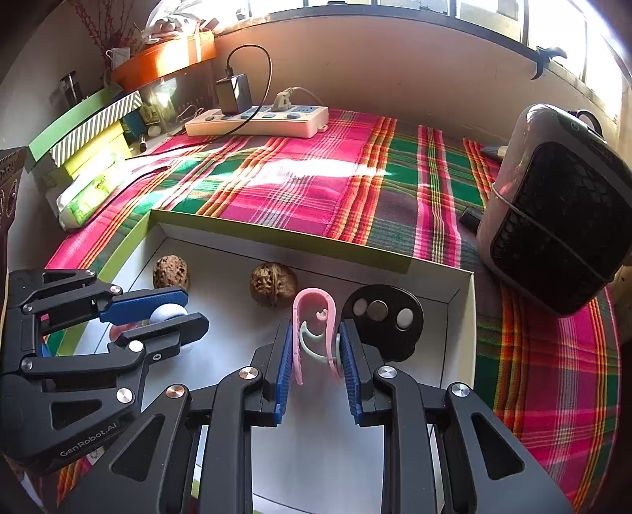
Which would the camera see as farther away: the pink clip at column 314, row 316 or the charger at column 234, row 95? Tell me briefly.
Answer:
The charger, I'd say.
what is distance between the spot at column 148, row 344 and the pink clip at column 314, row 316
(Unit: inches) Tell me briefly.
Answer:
Roughly 3.5 inches in a straight line.
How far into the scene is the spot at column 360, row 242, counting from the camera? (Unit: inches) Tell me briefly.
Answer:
Roughly 7.0 inches.
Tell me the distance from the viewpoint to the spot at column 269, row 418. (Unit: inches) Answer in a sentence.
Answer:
The spot at column 269, row 418 sits about 2.6 inches away.
